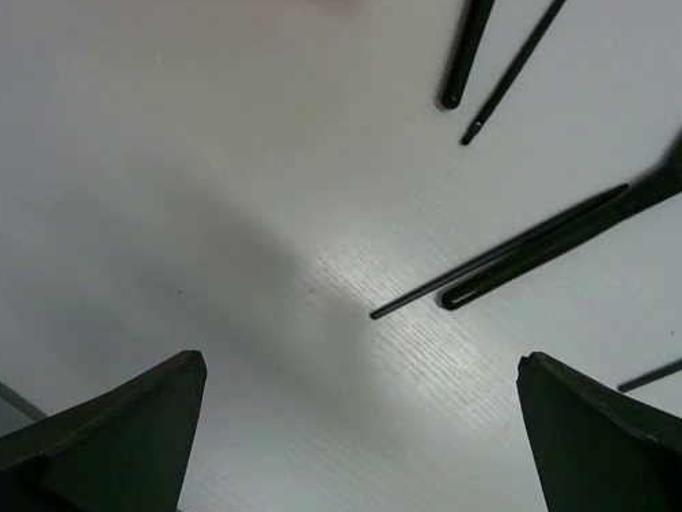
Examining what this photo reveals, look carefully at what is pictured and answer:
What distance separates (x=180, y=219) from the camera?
0.267m

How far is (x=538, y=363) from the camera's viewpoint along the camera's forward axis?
0.129 m

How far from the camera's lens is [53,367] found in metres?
0.258

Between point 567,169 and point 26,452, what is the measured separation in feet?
0.921

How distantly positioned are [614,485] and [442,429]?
0.639 ft

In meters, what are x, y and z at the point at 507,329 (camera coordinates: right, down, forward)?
(0.090, 0.040, 0.282)

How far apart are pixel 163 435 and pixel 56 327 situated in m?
0.170

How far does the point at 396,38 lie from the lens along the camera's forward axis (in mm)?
282

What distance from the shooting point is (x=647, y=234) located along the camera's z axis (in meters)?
0.293

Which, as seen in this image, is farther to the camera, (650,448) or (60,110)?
(60,110)

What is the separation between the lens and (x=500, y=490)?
278 millimetres

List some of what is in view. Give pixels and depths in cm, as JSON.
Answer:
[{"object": "fan brush", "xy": [578, 234], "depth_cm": 28.2}, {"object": "sticks", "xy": [472, 19], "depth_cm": 28.0}]

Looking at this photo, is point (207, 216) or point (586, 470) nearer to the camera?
point (586, 470)

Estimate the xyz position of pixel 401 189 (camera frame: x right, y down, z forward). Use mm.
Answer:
(32, -34, 279)

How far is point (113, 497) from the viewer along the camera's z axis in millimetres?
96

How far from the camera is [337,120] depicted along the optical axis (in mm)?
277

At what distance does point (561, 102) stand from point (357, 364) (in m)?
0.180
